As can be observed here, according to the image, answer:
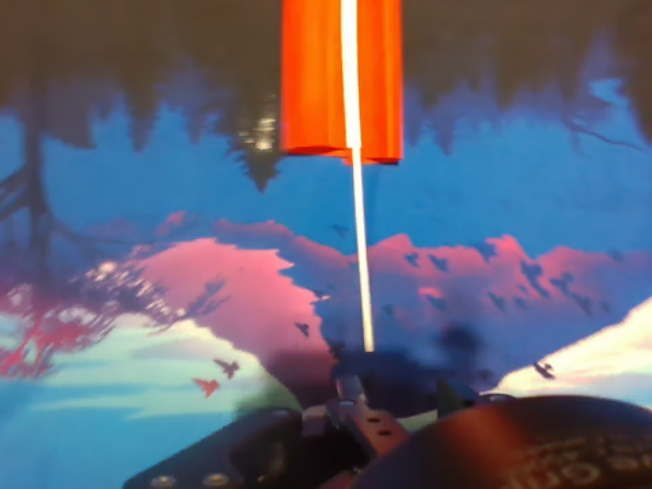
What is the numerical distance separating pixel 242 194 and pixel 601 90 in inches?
10.44

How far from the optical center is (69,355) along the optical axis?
423 mm

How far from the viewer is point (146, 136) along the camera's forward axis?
0.423 metres

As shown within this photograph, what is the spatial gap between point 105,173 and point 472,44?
0.272 meters

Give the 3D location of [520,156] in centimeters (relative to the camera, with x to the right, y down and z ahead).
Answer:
(13.8, -6.2, 44.5)

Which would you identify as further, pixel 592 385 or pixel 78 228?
pixel 592 385

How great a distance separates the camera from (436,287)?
0.443 metres

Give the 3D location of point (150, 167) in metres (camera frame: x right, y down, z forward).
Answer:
(-0.123, -0.054, 0.423)

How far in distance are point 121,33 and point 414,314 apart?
28.4 cm

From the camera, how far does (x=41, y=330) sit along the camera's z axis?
0.422 m

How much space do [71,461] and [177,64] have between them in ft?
0.945

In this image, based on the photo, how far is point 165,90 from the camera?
42.3 centimetres

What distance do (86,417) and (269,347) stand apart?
5.43 inches

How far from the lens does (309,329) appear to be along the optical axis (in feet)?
1.432

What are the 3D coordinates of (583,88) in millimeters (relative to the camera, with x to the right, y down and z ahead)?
(182, -110, 448)

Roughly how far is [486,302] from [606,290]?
0.284ft

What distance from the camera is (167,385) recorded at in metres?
0.430

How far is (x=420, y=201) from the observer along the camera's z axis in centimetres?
44.0

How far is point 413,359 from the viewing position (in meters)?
0.444

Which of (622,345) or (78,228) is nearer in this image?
(78,228)

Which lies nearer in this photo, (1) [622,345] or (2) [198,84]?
(2) [198,84]
